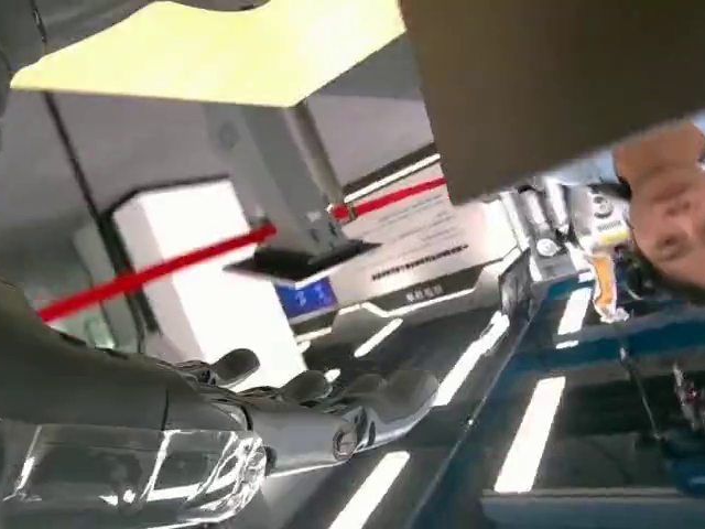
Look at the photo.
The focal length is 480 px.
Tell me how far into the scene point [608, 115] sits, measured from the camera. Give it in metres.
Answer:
0.282 m
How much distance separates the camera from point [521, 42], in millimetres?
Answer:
311 mm
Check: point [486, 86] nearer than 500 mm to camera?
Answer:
Yes
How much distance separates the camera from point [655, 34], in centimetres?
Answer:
27.0 cm
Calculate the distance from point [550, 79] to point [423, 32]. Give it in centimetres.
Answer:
10.1 cm
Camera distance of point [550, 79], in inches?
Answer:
11.8 in
